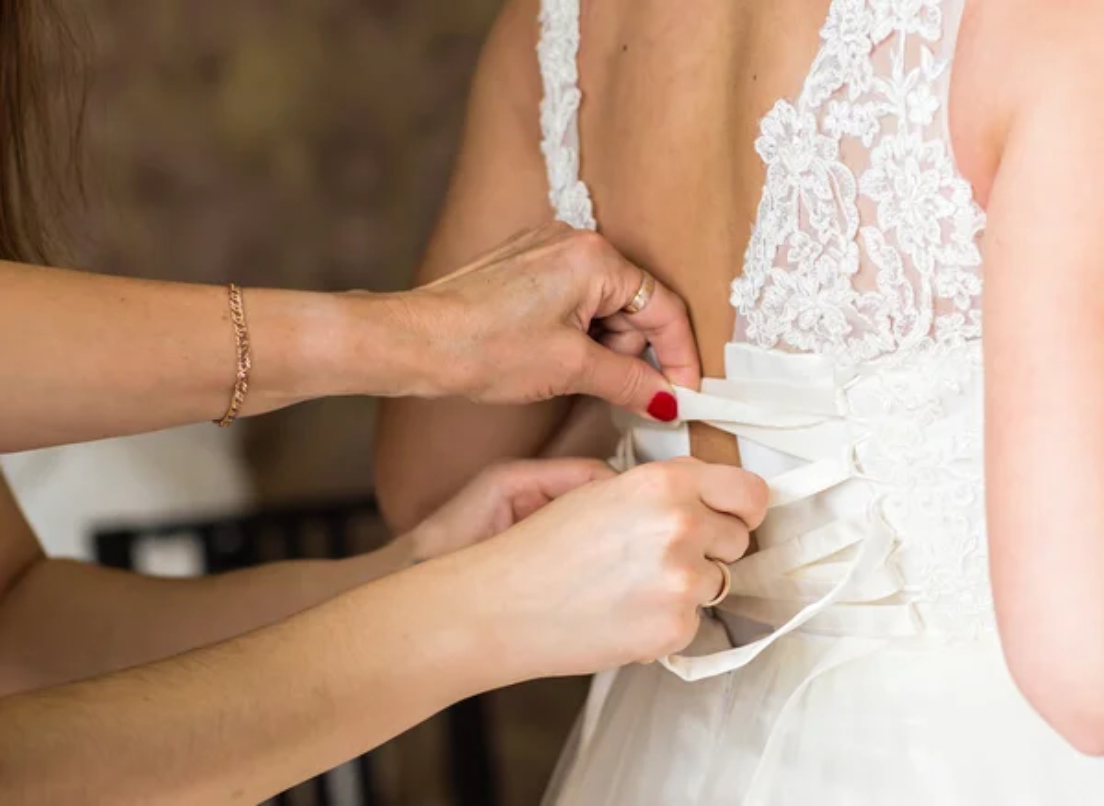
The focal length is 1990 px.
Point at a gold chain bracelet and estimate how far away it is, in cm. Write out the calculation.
Pixel: (240, 359)
Opposite edges: (232, 424), (240, 289)
Size in pixels = sqrt((240 - 232)^2 + (424 - 289)^2) = 135 px
Real size ≈ 5.8 cm
Depth = focal length * real size / size in pixels = 1990 * 5.8 / 135 = 85.5 cm
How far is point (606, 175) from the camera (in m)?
0.930
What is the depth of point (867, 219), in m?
0.797
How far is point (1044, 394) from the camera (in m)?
0.711
